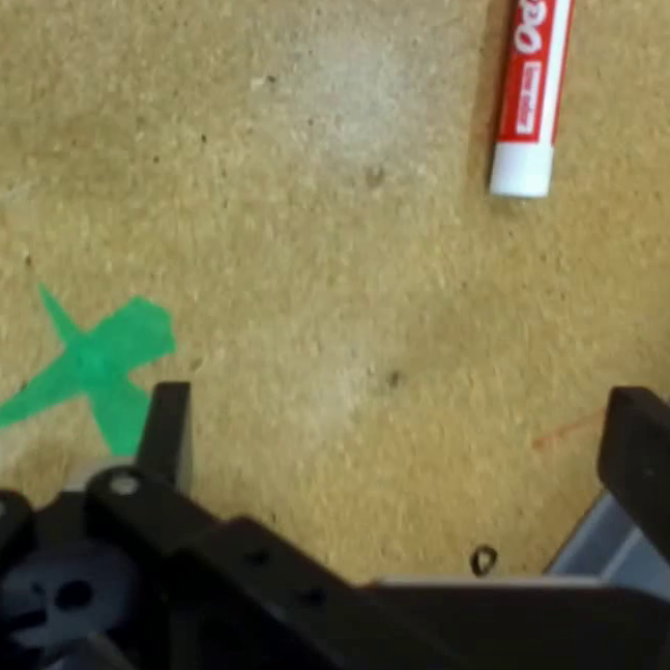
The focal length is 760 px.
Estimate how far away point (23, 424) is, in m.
0.219
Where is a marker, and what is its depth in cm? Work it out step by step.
Position in the image: (534, 125)
Endpoints: (508, 65), (562, 72)
Size in pixels = √((562 - 508)² + (72 - 65)²) = 54 px
Actual size ≈ 1.7 cm
Depth = focal length · actual size / size in pixels = 760 · 1.7 / 54 = 23.9 cm
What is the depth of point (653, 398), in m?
0.147
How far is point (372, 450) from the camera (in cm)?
26.9
